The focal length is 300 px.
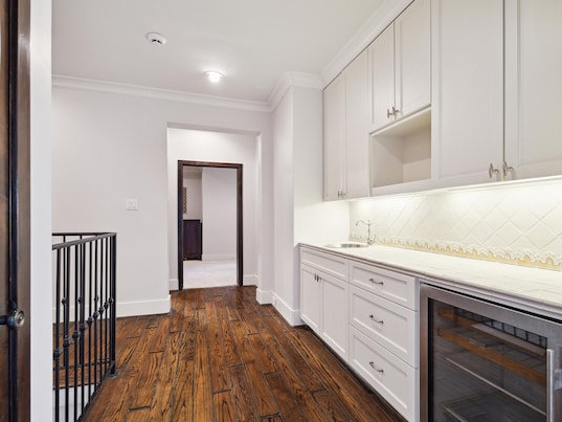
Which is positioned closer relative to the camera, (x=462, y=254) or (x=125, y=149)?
(x=462, y=254)

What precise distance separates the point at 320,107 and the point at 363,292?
2.04 metres

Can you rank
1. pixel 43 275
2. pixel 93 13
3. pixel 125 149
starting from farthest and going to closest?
1. pixel 125 149
2. pixel 93 13
3. pixel 43 275

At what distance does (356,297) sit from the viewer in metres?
1.98

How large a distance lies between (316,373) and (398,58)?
7.37ft

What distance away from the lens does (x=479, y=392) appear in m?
1.20

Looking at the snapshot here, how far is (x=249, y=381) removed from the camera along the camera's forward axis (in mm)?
2010

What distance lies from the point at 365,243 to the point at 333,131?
1139 millimetres

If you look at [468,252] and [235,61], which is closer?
[468,252]

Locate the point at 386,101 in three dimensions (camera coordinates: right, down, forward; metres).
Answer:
(0.76, -0.78, 2.09)

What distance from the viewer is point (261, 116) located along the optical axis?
150 inches

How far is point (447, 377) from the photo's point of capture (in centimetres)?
132

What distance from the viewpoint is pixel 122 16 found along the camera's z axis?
215cm

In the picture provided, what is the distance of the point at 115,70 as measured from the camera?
2970 millimetres

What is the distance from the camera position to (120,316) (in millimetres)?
3275

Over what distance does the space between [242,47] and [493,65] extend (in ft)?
6.36

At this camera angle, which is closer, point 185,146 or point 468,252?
point 468,252

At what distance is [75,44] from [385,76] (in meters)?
2.56

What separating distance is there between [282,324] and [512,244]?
7.13 feet

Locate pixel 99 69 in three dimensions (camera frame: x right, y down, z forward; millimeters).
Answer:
(-1789, -1400, 2945)

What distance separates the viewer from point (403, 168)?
2.39 meters

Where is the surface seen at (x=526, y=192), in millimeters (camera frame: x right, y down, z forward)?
(1288, -99, 1521)

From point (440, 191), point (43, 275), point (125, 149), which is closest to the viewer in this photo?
point (43, 275)
